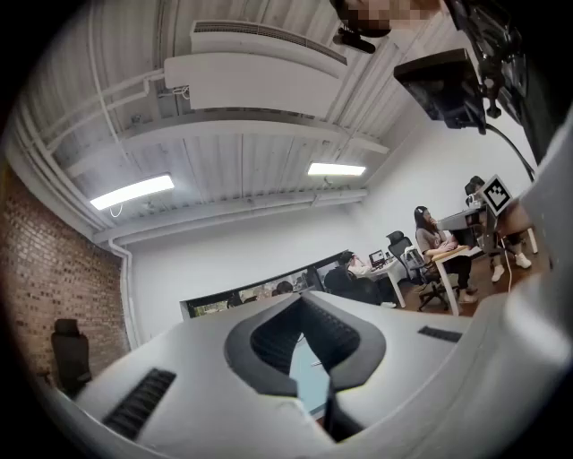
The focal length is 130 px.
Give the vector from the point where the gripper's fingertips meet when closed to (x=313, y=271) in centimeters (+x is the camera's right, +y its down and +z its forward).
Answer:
(47.8, 83.6, 252.6)

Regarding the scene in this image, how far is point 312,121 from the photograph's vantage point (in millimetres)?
1428

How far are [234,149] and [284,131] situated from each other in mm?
694

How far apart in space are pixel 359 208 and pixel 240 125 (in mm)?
3059

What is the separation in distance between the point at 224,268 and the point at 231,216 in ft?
2.91

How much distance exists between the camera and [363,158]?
7.998 feet

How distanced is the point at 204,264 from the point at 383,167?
155.62 inches

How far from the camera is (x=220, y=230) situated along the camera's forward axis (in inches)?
92.04

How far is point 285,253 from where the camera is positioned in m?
2.51

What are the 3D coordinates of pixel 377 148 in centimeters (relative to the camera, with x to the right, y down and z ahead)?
(154.4, -139.3, 194.1)

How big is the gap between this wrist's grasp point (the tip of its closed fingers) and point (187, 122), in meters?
1.54

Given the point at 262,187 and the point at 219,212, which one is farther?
the point at 262,187

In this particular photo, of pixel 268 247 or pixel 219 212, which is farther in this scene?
pixel 268 247

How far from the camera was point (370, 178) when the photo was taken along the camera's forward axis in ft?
8.93

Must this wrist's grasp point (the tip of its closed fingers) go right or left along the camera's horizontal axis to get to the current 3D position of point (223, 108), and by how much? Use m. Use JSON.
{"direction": "left", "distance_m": 0.681}

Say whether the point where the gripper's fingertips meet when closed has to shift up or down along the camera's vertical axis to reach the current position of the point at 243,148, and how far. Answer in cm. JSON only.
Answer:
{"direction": "up", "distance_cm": 107.7}

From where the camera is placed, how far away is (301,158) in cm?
204.7

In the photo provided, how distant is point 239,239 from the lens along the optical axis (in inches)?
93.46

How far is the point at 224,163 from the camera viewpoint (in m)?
1.64

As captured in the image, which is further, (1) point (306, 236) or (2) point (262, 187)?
(1) point (306, 236)

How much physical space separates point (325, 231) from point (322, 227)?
0.389 ft

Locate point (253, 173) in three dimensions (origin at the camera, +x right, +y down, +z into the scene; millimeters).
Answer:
(-562, -843, 1996)

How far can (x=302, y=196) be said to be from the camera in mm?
2259

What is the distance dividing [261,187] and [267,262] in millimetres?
1337

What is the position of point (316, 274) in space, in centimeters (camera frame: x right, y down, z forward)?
(54.0, 96.2, 262.1)
